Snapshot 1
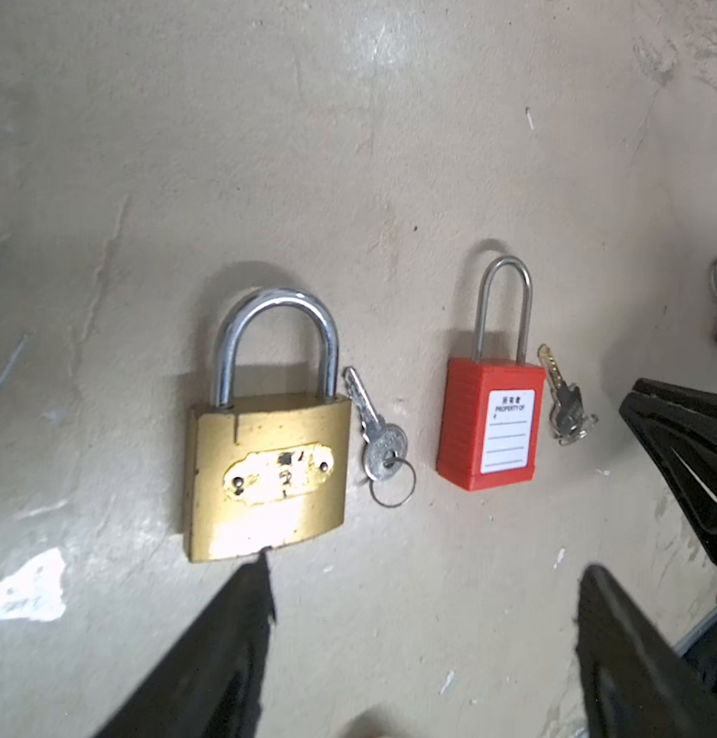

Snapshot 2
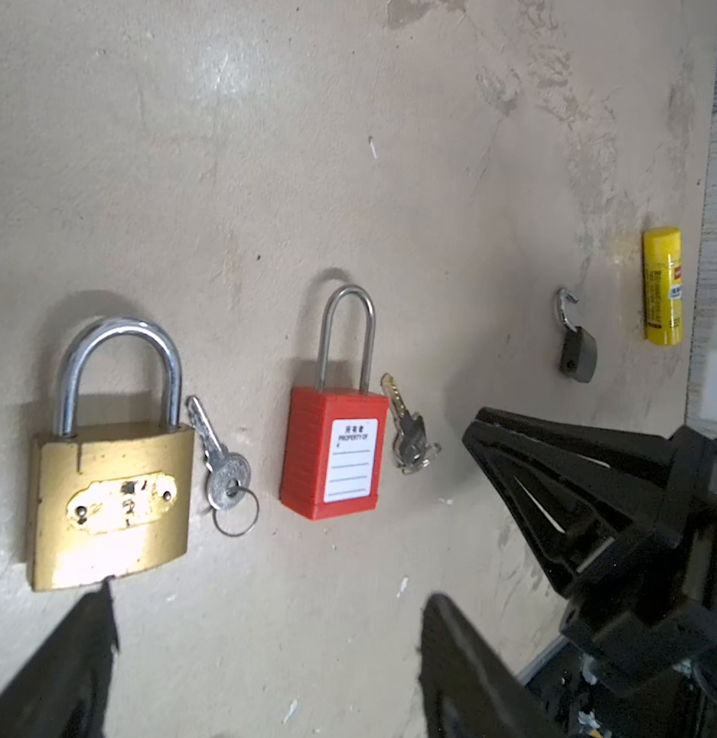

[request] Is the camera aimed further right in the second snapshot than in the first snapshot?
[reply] yes
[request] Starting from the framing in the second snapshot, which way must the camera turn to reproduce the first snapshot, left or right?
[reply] left
